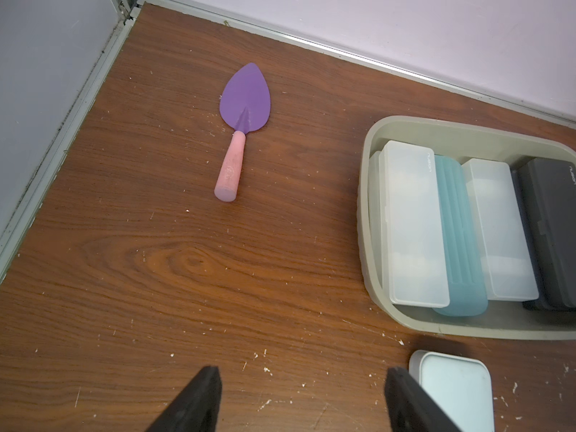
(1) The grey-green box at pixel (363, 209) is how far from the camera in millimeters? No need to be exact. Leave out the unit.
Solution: 281
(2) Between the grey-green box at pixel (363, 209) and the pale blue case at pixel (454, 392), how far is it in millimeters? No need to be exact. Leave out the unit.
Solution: 216
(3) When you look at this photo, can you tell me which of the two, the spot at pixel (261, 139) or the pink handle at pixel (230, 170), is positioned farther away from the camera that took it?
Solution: spot at pixel (261, 139)
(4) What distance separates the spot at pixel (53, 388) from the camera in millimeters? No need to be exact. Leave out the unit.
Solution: 251
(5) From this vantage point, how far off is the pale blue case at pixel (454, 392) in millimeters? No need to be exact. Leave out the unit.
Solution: 249
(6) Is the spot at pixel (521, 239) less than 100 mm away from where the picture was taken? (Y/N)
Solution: N
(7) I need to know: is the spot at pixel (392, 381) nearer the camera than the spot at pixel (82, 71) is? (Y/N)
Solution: Y
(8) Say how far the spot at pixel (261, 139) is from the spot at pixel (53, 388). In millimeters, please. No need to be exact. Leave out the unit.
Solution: 357
